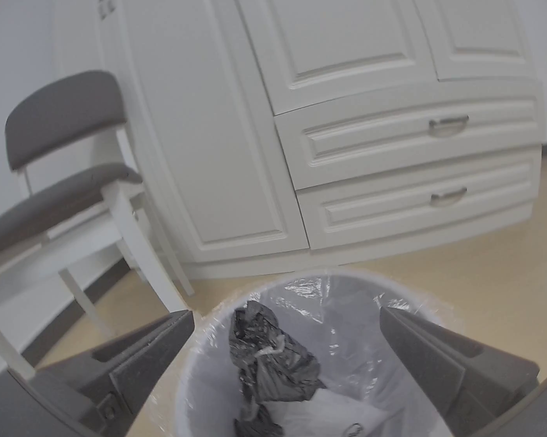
Q: Which is farther out, the point at (371,343) or the point at (290,136)?
Options: the point at (290,136) | the point at (371,343)
A: the point at (290,136)
Q: Determine the distance from the point at (322,82) to the point at (371,343).
Options: 46.8 cm | 28.6 cm
A: 46.8 cm
Q: depth of the point at (322,82)
Options: 37.8 cm | 82.1 cm
A: 37.8 cm
